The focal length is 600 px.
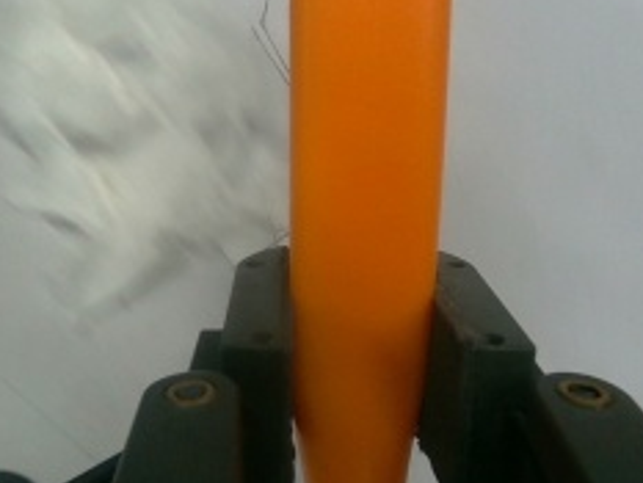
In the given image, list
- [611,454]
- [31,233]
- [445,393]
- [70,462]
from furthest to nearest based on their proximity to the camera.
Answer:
[31,233], [70,462], [445,393], [611,454]

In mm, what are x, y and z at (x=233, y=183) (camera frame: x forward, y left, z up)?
(209, 31, 20)

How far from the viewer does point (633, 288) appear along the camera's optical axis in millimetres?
194

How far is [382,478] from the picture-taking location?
0.300ft

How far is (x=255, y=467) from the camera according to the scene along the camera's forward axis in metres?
0.077

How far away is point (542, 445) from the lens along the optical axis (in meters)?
0.068

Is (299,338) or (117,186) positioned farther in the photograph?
(117,186)

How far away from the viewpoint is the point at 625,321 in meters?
0.192

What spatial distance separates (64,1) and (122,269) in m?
0.114

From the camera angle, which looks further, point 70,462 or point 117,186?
point 117,186

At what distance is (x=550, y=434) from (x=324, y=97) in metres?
0.050

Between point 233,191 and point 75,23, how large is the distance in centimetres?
9.7

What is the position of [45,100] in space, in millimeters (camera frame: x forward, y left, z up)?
(223, 104, 53)

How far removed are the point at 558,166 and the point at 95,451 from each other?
0.179 m

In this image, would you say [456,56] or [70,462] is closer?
[70,462]

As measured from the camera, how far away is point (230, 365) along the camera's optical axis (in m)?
0.075

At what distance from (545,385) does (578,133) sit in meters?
0.158

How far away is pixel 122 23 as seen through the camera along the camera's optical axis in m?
0.231

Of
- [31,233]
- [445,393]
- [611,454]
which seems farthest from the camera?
[31,233]

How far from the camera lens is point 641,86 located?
0.213m

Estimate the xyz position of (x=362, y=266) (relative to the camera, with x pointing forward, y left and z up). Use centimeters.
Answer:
(8.5, -0.6, -0.4)

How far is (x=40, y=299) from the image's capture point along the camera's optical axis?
0.203 meters
